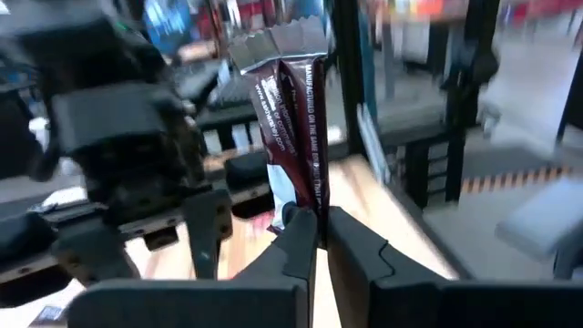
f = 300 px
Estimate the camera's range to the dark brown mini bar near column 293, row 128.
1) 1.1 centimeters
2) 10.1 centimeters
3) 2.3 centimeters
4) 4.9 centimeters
2
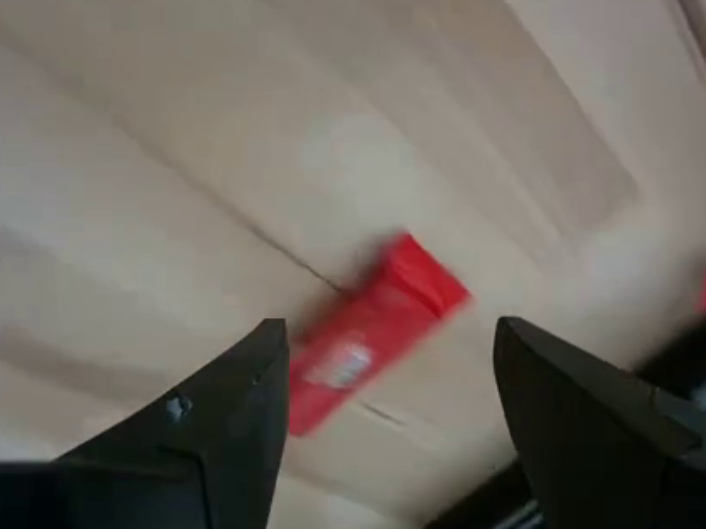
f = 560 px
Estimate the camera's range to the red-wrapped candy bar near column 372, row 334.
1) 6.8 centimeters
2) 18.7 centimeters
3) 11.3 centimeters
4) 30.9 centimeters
2
